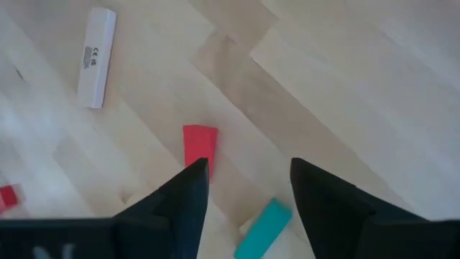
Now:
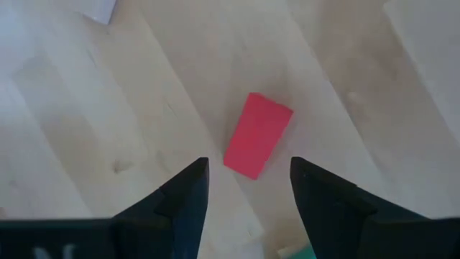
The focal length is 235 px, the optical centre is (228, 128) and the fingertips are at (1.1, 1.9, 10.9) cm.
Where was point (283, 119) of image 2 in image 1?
[213, 135]
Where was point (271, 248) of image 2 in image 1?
[234, 229]
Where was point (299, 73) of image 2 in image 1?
[214, 104]
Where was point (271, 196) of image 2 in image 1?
[224, 190]
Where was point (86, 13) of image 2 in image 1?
[89, 105]
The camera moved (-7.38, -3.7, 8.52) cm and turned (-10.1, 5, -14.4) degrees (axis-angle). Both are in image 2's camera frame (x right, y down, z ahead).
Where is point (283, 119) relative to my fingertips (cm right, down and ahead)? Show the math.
In image 1: (213, 135)
Lens distortion: small
Without the rotation = (213, 135) rotated by (10.1, -5, 14.4) degrees = (196, 87)
Disparity in x = 196 − 283 = -87 px
Pixels from centre = 196 − 228 = -32 px
Depth = (focal length × move right − pixels from centre × move ahead) ÷ disparity = (235 × (-7.38) − (-32) × 8.52) ÷ (-87) = (-1734.3 − (-272.64)) ÷ (-87) = -1461.66 ÷ (-87) = 16.8 cm
Right of the camera = (x − centre x) × depth ÷ focal length = (283 − 228) × 16.8 ÷ 235 = 3.9 cm
Down from the camera = (y − centre y) × depth ÷ focal length = (119 − 128) × 16.8 ÷ 235 = -0.6 cm
From the fingertips = (right, down, depth) − fingertips = (3.9, -0.6, 16.8) − (1.1, 1.9, 10.9) = (2.8, -2.5, 5.9) cm
Between the fingers? no
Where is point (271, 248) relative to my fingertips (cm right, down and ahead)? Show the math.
In image 1: (234, 229)
Lens distortion: small
Without the rotation = (234, 229) rotated by (10.1, -5, 14.4) degrees = (195, 180)
Disparity in x = 195 − 271 = -76 px
Pixels from centre = 195 − 228 = -33 px
Depth = (focal length × move right − pixels from centre × move ahead) ÷ disparity = (235 × (-7.38) − (-33) × 8.52) ÷ (-76) = (-1734.3 − (-281.16)) ÷ (-76) = -1453.14 ÷ (-76) = 19.1 cm
Right of the camera = (x − centre x) × depth ÷ focal length = (271 − 228) × 19.1 ÷ 235 = 3.5 cm
Down from the camera = (y − centre y) × depth ÷ focal length = (248 − 128) × 19.1 ÷ 235 = 9.8 cm
From the fingertips = (right, down, depth) − fingertips = (3.5, 9.8, 19.1) − (1.1, 1.9, 10.9) = (2.4, 7.9, 8.2) cm
Between the fingers? no
